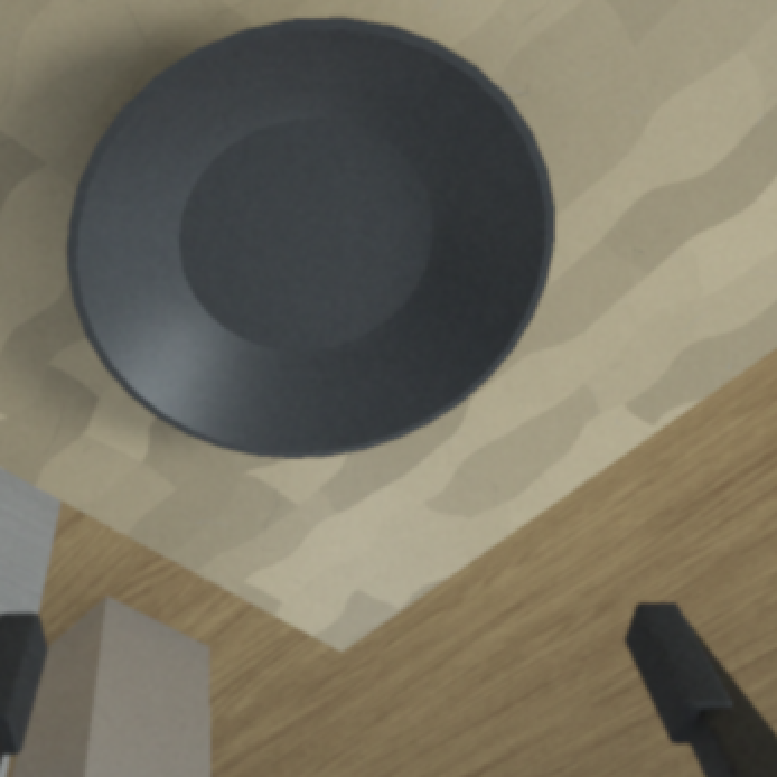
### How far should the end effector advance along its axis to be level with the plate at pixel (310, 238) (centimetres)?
16.3 centimetres

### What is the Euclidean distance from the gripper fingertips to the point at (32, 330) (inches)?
7.5 inches

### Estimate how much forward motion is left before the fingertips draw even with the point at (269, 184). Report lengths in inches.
6.3 inches

